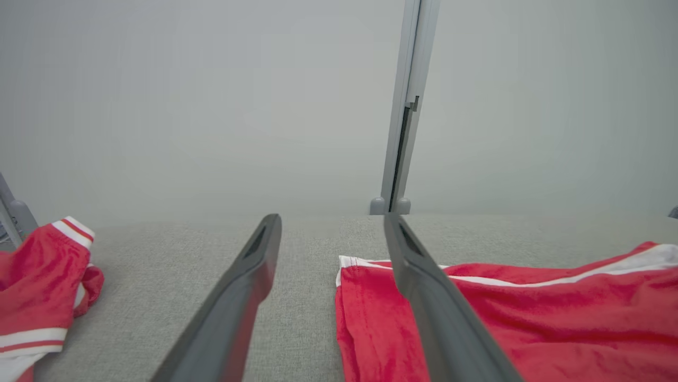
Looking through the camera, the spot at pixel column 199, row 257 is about 0.29 meters away.
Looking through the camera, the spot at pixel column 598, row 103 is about 0.63 meters away.
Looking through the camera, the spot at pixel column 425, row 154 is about 0.68 meters away.
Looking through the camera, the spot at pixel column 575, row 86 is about 0.61 meters away.
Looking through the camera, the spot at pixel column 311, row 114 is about 0.61 meters away.
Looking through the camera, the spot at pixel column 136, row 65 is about 0.52 meters away.
